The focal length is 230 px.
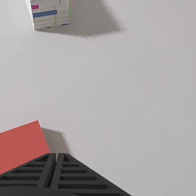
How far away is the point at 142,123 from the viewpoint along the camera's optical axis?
0.570 ft

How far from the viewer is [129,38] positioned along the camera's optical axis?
230 millimetres

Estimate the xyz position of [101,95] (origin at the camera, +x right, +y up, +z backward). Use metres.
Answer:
(0.003, 0.002, -0.186)

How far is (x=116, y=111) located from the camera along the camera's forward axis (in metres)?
0.178

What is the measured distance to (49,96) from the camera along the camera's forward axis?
18.0 cm

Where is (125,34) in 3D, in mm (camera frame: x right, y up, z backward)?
(27, 63, -233)

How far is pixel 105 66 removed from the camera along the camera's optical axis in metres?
0.205

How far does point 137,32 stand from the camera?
23.7cm

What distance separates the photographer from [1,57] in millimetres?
201

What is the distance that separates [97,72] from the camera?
0.655ft

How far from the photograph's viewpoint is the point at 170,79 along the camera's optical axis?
202 mm
